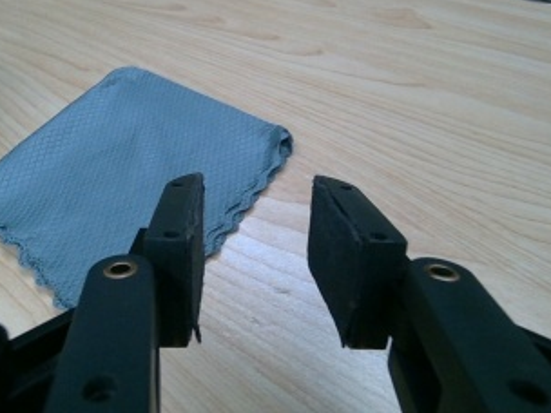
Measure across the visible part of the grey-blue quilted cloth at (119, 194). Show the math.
Real size ≈ 12.5 cm
Endpoints: (26, 266), (232, 109)
Size in the image = √((232 − 26)² + (266 − 109)²) = 259 px
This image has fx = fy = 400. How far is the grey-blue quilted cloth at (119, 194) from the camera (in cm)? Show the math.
Distance = focal length × real size / size in the image = 400 × 12.5 / 259 = 19.3 cm
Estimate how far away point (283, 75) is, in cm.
23.9
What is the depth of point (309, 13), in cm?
28.2
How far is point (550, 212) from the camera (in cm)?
16.5
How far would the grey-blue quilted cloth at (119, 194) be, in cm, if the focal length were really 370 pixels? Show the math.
Distance = focal length × real size / size in the image = 370 × 12.5 / 259 = 17.9 cm
